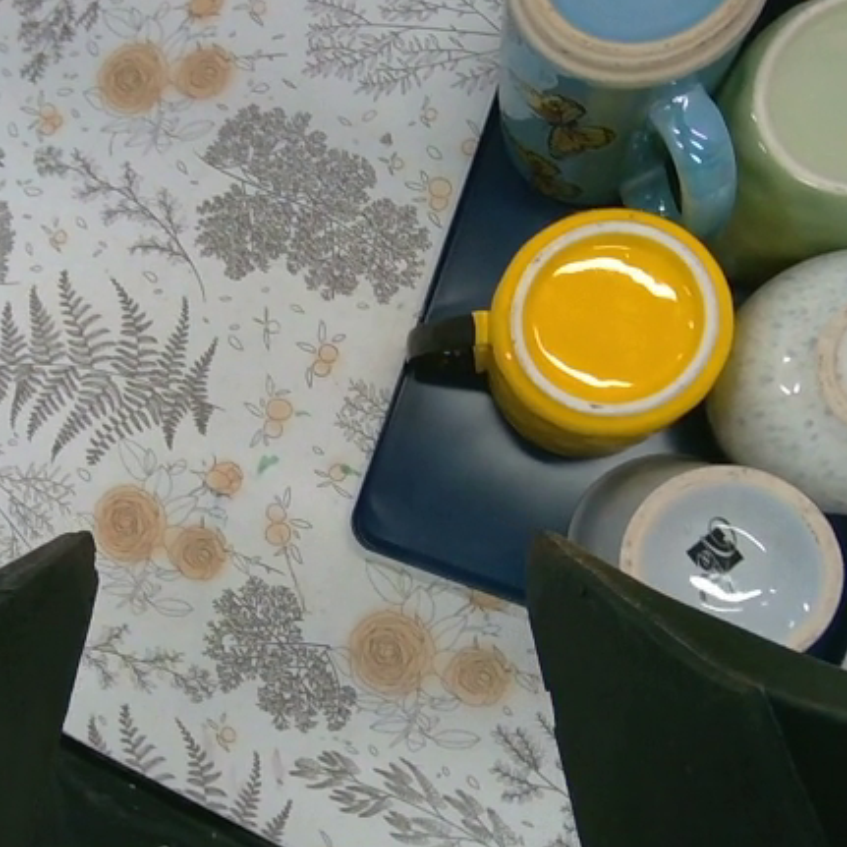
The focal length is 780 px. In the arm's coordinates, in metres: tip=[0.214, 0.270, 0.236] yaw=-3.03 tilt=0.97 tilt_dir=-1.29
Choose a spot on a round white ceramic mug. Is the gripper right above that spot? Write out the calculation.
Round white ceramic mug: at (728, 539)
Going straight down, the gripper lands at: (423, 527)
Gap right in the picture ≈ 0.108 m
Gap up in the picture ≈ -0.002 m
Picture right, in the arm's axes = (cos(yaw), sin(yaw)) = (cos(-3.03), sin(-3.03)) = (-0.994, -0.111)
Picture up, in the arm's axes = (-sin(yaw), cos(yaw)) = (0.111, -0.994)
Move = gap right * picture right + gap up * picture up = 0.108 * (-0.994, -0.111) + (-0.002) * (0.111, -0.994) = (-0.108, -0.010) m
Target = tip + move = (0.214, 0.270) + (-0.108, -0.010) = (0.106, 0.260) m
Distance to move = sqrt((-0.108)^2 + (-0.010)^2) = 0.108 m
Lined up (within 0.02 m)? 0.108 >= 0.02, so no
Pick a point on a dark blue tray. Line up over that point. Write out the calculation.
Dark blue tray: at (456, 498)
Going straight down, the gripper lands at: (423, 527)
Gap right in the picture ≈ 0.016 m
Gap up in the picture ≈ 0.013 m
Picture right, in the arm's axes = (cos(yaw), sin(yaw)) = (cos(-3.03), sin(-3.03)) = (-0.994, -0.111)
Picture up, in the arm's axes = (-sin(yaw), cos(yaw)) = (0.111, -0.994)
Move = gap right * picture right + gap up * picture up = 0.016 * (-0.994, -0.111) + 0.013 * (0.111, -0.994) = (-0.014, -0.015) m
Target = tip + move = (0.214, 0.270) + (-0.014, -0.015) = (0.200, 0.255) m
Distance to move = sqrt((-0.014)^2 + (-0.015)^2) = 0.021 m
Already lined up (within 0.02 m)? 0.021 >= 0.02, so no
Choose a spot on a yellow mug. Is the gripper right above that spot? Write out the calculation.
Yellow mug: at (604, 333)
Going straight down, the gripper lands at: (423, 527)
Gap right in the picture ≈ 0.072 m
Gap up in the picture ≈ 0.069 m
Picture right, in the arm's axes = (cos(yaw), sin(yaw)) = (cos(-3.03), sin(-3.03)) = (-0.994, -0.111)
Picture up, in the arm's axes = (-sin(yaw), cos(yaw)) = (0.111, -0.994)
Move = gap right * picture right + gap up * picture up = 0.072 * (-0.994, -0.111) + 0.069 * (0.111, -0.994) = (-0.064, -0.077) m
Target = tip + move = (0.214, 0.270) + (-0.064, -0.077) = (0.150, 0.193) m
Distance to move = sqrt((-0.064)^2 + (-0.077)^2) = 0.100 m
Lined up (within 0.02 m)? 0.100 >= 0.02, so no
